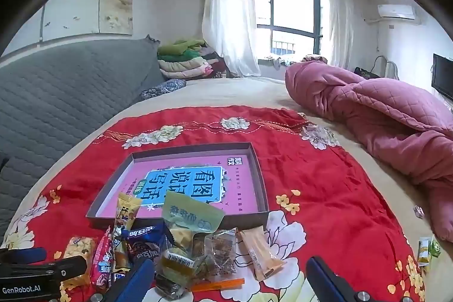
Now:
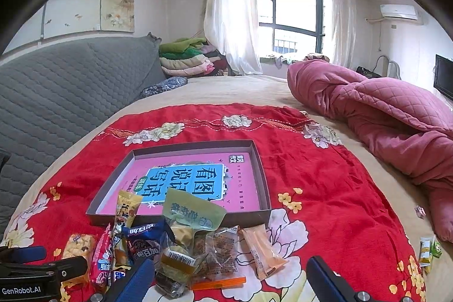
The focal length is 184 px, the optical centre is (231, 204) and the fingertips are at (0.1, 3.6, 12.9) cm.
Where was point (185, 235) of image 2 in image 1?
[184, 237]
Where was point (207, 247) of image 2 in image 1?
[205, 249]
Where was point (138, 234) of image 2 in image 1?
[138, 237]
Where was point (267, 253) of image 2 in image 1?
[266, 255]
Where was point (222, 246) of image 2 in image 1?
[221, 248]
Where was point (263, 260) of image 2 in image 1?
[261, 262]
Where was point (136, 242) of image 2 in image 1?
[136, 245]
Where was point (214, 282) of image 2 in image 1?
[213, 283]
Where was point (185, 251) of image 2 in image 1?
[184, 253]
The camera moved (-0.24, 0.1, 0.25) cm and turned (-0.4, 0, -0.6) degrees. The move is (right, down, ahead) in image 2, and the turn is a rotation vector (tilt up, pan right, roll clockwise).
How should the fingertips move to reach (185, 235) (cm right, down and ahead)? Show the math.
Match in image 1: (184, 237)
Lens distortion: small
Corrected for the turn = (184, 237) rotated by (0.4, 0, 0.6) degrees = (184, 235)
Shift in x = 184 - 185 = -1 px, too small to triangulate
Depth ≈ 22.2 cm
Right of the camera ≈ -5.7 cm
Down from the camera ≈ 3.8 cm
From the fingertips = (right, down, depth) - fingertips = (-5.7, 3.8, 22.2) - (0.1, 3.6, 12.9) = (-5.8, 0.2, 9.3) cm
Between the fingers? no
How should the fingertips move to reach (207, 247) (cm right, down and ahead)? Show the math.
Match in image 1: (205, 249)
Lens distortion: small
Corrected for the turn = (205, 249) rotated by (0.4, 0, 0.6) degrees = (205, 247)
Shift in x = 205 - 207 = -2 px, too small to triangulate
Depth ≈ 21.1 cm
Right of the camera = (x - centre x) × depth / focal length = (207 - 231) × 21.1 / 184 = -2.8 cm
Down from the camera = (y - centre y) × depth / focal length = (247 - 204) × 21.1 / 184 = 4.9 cm
From the fingertips = (right, down, depth) - fingertips = (-2.8, 4.9, 21.1) - (0.1, 3.6, 12.9) = (-2.9, 1.3, 8.2) cm
Between the fingers? no
